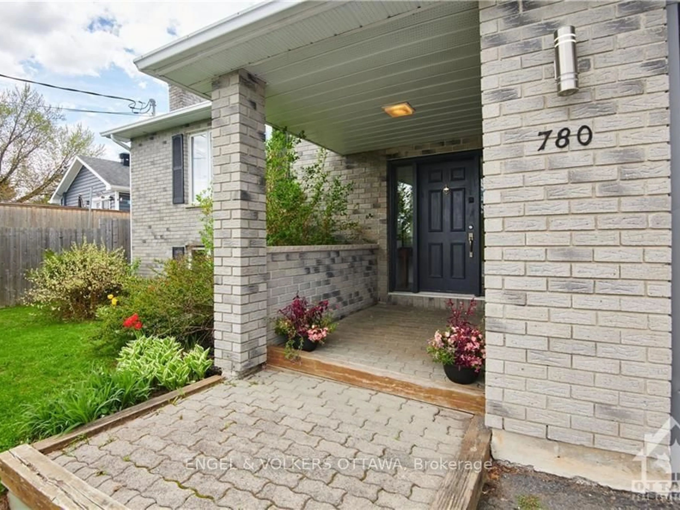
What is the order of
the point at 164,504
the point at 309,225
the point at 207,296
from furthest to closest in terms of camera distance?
the point at 309,225 > the point at 207,296 > the point at 164,504

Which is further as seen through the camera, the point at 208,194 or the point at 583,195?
the point at 208,194

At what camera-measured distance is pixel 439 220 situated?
5.50m

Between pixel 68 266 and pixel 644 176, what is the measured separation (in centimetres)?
779

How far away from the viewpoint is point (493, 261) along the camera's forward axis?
2.09 m

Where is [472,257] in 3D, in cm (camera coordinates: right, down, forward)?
(203, 4, 521)

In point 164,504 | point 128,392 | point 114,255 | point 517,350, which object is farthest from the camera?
point 114,255

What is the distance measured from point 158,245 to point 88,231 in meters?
1.94

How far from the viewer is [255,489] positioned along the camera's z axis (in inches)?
68.7

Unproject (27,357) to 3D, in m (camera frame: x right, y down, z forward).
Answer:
(-3.63, 1.19, 3.93)

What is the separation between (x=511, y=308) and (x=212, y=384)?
8.22 ft

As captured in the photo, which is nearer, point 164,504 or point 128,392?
point 164,504

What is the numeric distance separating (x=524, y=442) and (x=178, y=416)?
2.32m

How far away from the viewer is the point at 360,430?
2.29 m

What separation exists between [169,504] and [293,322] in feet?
6.43

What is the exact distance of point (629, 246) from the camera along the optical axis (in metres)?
1.79

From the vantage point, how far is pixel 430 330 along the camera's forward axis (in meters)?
4.15

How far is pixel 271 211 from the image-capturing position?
13.9 ft

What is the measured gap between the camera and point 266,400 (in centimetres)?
273

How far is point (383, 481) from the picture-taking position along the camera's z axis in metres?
1.80

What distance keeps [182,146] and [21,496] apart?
7.36 metres

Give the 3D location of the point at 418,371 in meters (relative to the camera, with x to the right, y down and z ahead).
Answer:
(0.67, 0.99, 2.89)

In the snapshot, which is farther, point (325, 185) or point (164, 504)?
point (325, 185)
